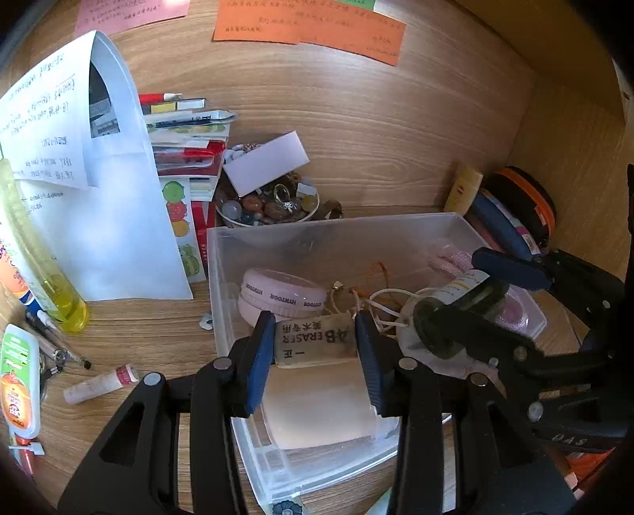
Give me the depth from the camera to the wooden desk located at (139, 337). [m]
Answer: Estimated at 0.161 m.
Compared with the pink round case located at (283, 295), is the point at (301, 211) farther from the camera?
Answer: Yes
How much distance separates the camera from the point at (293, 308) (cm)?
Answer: I'd estimate 14.6 cm.
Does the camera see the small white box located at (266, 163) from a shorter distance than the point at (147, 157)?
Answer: No
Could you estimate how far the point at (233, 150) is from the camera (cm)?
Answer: The depth is 21.1 cm.
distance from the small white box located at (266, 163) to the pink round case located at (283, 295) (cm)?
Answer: Estimated: 12.1 cm.
